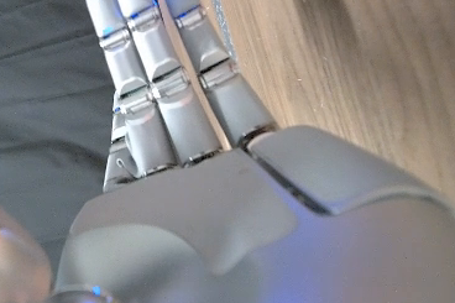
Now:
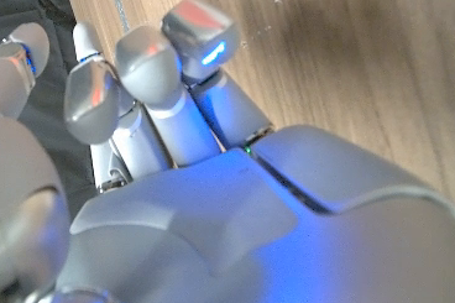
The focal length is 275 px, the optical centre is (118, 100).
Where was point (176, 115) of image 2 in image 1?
moved
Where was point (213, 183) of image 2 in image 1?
moved
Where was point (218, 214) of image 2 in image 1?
moved
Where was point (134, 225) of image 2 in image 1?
moved
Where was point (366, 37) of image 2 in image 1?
out of view
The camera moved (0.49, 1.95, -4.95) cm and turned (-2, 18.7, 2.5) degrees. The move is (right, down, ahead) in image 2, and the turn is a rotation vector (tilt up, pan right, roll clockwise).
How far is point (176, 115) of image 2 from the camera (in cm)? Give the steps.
Same point in image 1: it moved, so can't triangulate
Depth ≈ 9.0 cm
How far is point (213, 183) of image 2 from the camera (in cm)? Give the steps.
Same point in image 1: it moved, so can't triangulate
Depth ≈ 7.0 cm
